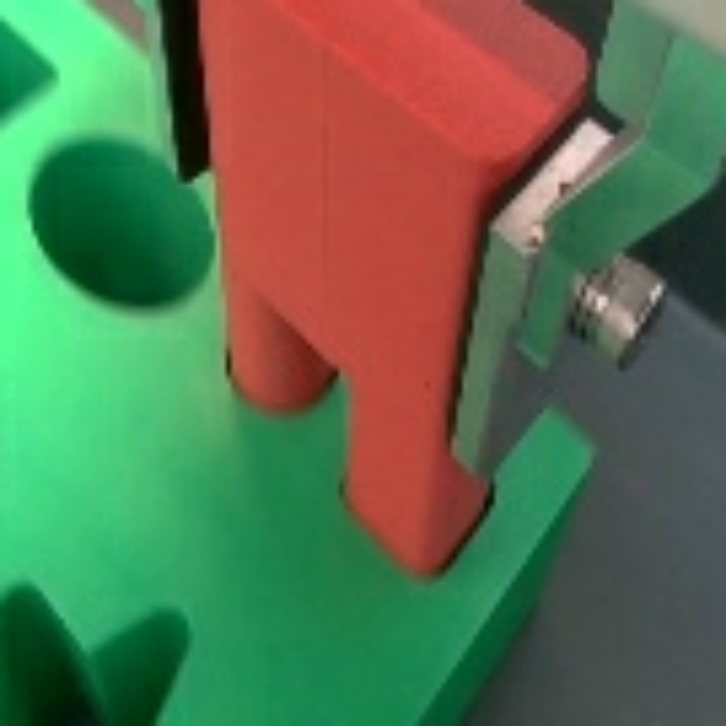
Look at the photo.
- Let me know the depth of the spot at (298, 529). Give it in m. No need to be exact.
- 0.17 meters
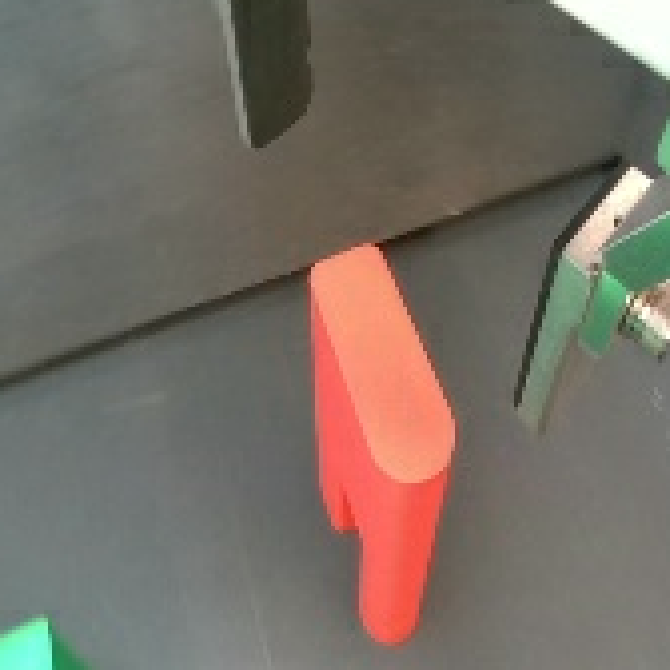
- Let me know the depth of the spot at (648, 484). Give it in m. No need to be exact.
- 0.27 meters
